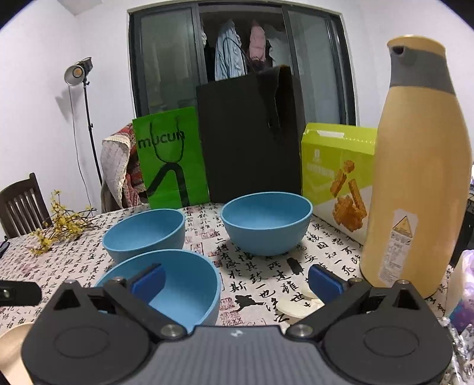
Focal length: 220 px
Query: The calligraphy-print cloth near [254, 282] is fixed in place. Closer to the camera or farther from it: which way does the green bag near [168, 143] have to go to reach it?
Result: Closer.
Query: Horizontally in the image, is the sky-blue bowl near [252, 221] on the left or the right of the green bag near [168, 143]?
Result: Right.
Query: Does the sky-blue bowl near [252, 221] measure wider than 20 centimetres? Yes or no?
Result: No.
Query: Hey, the place where the calligraphy-print cloth near [254, 282] is: how would the smaller blue bowl near [150, 230] have to move to get there, in the camera's left/right, up/down and forward/back? Roughly is fine.
Result: 20 centimetres to the right, 7 centimetres down and 11 centimetres back.
